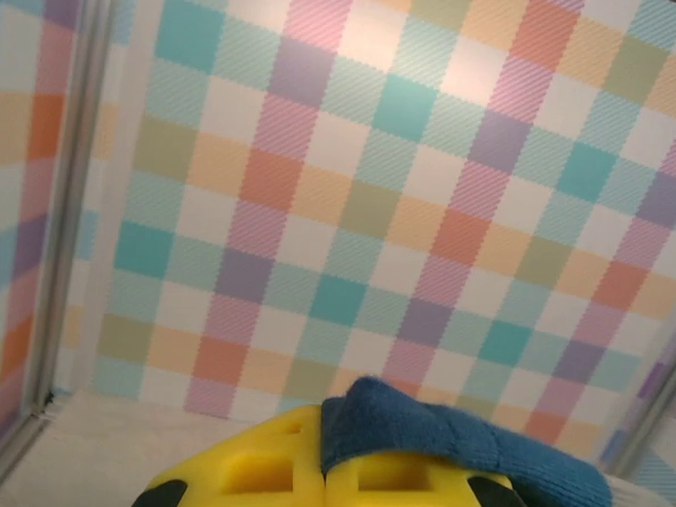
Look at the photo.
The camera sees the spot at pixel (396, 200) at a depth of 776 mm.
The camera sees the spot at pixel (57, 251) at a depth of 700 mm.
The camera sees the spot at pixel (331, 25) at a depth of 681 mm.
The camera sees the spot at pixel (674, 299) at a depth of 910 mm.
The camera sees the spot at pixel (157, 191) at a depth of 721 mm.
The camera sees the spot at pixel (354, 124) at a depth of 729 mm.
